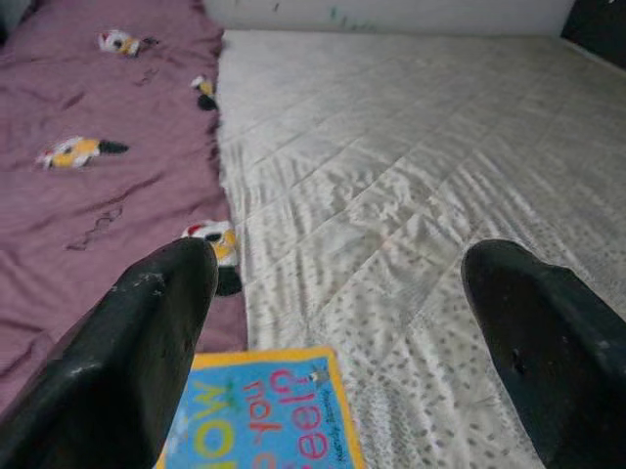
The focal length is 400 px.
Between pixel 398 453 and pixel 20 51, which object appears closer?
pixel 398 453

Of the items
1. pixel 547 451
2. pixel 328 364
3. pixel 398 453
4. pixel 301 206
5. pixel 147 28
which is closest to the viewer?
pixel 547 451

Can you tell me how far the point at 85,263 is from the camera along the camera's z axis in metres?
0.486

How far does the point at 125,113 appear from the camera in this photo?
2.504 feet

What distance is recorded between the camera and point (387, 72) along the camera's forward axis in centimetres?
108.5

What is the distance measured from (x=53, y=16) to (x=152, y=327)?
4.093 feet

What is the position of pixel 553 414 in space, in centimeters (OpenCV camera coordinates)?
(4.1, 3.1, 6.7)

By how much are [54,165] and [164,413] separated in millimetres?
693

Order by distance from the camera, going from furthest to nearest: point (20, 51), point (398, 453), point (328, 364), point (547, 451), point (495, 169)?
point (20, 51), point (495, 169), point (328, 364), point (398, 453), point (547, 451)

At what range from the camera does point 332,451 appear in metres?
0.360

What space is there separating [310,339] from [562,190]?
56.2 centimetres

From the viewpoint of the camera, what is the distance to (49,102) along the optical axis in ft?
2.569

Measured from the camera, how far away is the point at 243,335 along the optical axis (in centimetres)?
44.0

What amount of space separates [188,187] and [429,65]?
86.8cm

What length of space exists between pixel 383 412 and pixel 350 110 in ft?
2.199

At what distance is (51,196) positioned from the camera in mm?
571

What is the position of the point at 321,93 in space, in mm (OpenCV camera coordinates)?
(13, -337, 949)

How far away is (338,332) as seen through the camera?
464 mm

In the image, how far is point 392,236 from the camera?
1.939 ft

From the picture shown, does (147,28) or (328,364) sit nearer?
(328,364)

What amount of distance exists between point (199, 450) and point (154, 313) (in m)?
0.323

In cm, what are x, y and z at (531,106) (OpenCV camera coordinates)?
(54.3, -31.9, 99.1)

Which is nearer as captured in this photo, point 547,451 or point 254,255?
point 547,451
